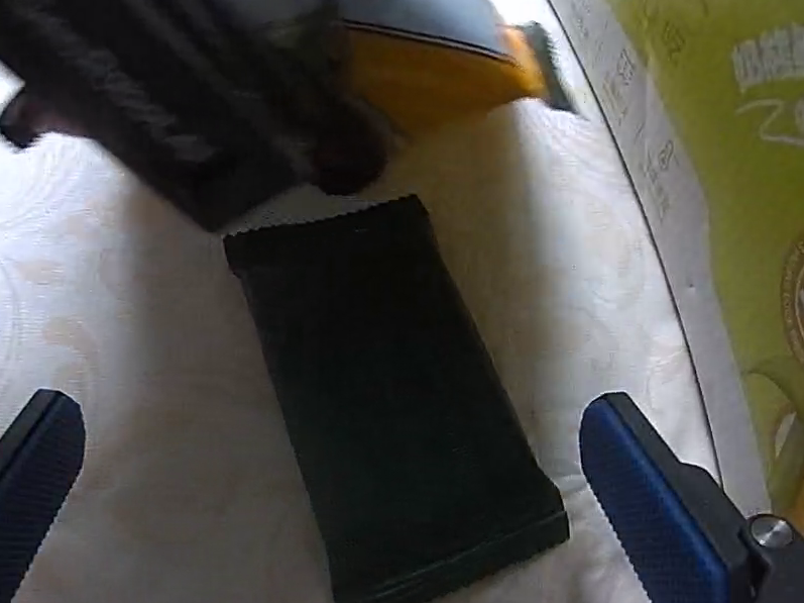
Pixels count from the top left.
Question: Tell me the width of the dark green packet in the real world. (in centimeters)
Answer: Maybe 4.8 cm.

